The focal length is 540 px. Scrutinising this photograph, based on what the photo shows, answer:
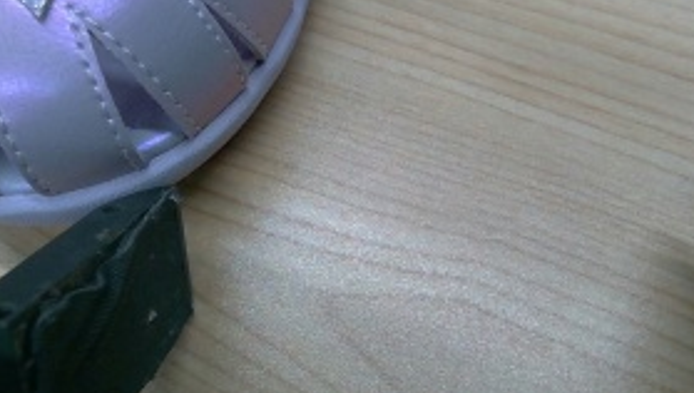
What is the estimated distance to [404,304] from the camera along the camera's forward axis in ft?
0.322

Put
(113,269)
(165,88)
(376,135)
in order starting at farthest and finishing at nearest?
(376,135)
(165,88)
(113,269)

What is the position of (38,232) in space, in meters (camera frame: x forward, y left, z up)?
(0.111, 0.059, -0.007)

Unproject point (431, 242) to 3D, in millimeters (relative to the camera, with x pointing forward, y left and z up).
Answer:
(102, -16, -9)

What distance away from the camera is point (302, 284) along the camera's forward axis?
101 mm

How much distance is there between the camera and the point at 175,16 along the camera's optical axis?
0.088 meters

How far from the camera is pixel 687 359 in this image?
8.9 cm

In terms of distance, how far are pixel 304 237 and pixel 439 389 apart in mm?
37

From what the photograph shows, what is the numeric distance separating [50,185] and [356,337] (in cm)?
5.5

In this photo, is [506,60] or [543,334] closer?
[543,334]

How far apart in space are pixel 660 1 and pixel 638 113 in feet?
0.109

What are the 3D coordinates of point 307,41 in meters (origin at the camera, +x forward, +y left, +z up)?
(0.124, 0.009, 0.036)

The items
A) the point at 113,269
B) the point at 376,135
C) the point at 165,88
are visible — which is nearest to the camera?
the point at 113,269

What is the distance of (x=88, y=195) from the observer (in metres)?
0.093

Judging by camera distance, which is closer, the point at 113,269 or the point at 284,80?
the point at 113,269

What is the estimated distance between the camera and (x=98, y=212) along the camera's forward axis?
76 mm

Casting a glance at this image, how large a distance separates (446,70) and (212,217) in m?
0.058

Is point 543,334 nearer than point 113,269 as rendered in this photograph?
No

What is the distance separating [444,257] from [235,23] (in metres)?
0.056

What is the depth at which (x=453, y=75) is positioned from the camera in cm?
11.6

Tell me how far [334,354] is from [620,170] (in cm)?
6.6

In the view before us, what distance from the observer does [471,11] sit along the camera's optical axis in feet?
0.404

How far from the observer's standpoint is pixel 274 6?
0.334 ft
